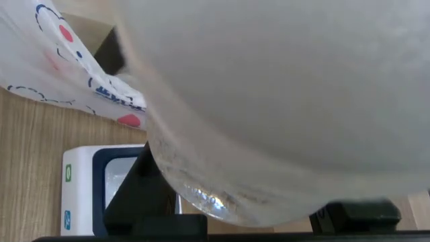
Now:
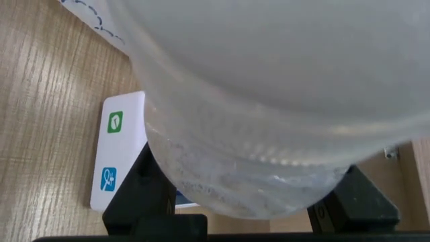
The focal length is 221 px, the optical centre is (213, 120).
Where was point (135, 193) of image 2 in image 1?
on the gripper
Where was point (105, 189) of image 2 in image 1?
[66, 228]
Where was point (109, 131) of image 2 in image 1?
[65, 180]
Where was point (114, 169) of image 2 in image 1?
[69, 212]
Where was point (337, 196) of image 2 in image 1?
on the gripper
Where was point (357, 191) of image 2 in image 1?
on the gripper
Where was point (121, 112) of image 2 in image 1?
[70, 165]
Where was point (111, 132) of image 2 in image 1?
[66, 182]
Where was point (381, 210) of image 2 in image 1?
on the gripper
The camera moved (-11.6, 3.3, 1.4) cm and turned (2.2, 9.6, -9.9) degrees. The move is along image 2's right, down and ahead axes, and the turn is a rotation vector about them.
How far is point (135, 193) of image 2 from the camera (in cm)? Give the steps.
Same point in image 1: it moves with the camera, so can't triangulate
Depth ≈ 7.6 cm
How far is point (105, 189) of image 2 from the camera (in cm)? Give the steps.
Same point in image 1: (66, 228)
Lens distortion: small
Corrected for the turn = (66, 228) rotated by (-2.2, -9.6, 9.9) degrees = (-20, 221)
Parallax in x = -20 - 105 = -125 px
Pixels from centre = -20 - 213 = -233 px
Depth = (focal length × move right - pixels from centre × move ahead) / parallax = (221 × (-11.6) - (-233) × 1.4) / (-125) = (-2563.6 - (-326.2)) / (-125) = -2237.4 / (-125) = 17.9 cm
